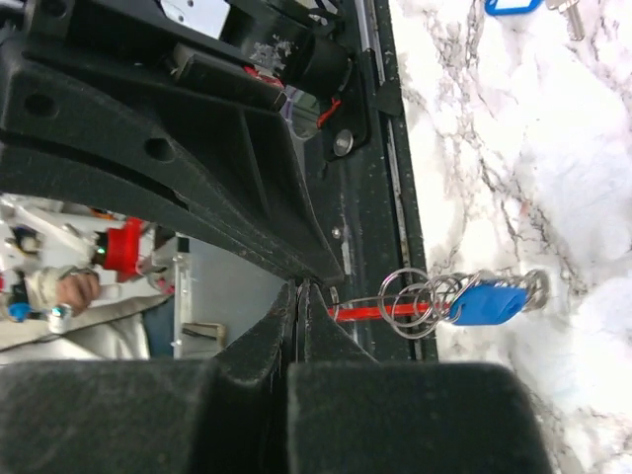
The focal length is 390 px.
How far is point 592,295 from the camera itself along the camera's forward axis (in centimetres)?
24.4

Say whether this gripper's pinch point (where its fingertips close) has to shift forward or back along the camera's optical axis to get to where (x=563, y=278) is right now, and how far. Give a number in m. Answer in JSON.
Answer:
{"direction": "forward", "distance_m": 0.109}

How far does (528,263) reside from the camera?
0.906ft

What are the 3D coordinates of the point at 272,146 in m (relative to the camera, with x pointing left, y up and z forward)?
(0.020, 0.040, 0.169)

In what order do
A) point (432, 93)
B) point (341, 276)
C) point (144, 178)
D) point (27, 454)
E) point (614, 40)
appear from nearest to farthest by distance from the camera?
point (27, 454) < point (144, 178) < point (341, 276) < point (614, 40) < point (432, 93)

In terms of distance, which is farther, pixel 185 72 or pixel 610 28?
pixel 610 28

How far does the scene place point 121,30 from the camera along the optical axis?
12.6 cm

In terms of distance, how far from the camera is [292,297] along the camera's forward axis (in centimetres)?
12.6

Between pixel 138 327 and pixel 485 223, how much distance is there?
3.329 ft

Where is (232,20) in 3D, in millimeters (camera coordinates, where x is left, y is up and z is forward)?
(80, 202, 355)

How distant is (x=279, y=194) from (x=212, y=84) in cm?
4.9

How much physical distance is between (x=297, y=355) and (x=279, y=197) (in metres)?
0.091

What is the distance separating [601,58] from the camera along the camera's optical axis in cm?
25.3

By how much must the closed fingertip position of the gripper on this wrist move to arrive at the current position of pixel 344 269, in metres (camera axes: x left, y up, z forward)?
(-0.033, -0.012, 0.268)

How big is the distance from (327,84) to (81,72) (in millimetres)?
353

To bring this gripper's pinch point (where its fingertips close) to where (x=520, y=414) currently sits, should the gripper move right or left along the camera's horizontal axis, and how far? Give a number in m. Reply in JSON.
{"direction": "right", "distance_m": 0.022}

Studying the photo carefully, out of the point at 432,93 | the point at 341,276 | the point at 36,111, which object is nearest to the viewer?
the point at 36,111

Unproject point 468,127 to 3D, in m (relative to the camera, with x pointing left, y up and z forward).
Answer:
(-0.126, 0.093, 0.324)

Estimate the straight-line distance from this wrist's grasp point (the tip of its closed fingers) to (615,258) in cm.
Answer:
20.9

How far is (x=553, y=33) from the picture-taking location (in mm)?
278

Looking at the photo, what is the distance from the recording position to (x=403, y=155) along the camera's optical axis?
38.2cm

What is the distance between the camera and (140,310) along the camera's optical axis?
109.0cm

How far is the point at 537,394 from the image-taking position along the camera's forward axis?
263 millimetres

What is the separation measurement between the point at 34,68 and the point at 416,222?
0.311 m

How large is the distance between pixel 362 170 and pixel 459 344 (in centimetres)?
20.2

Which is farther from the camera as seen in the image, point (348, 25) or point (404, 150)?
point (348, 25)

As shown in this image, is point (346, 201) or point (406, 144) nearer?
point (406, 144)
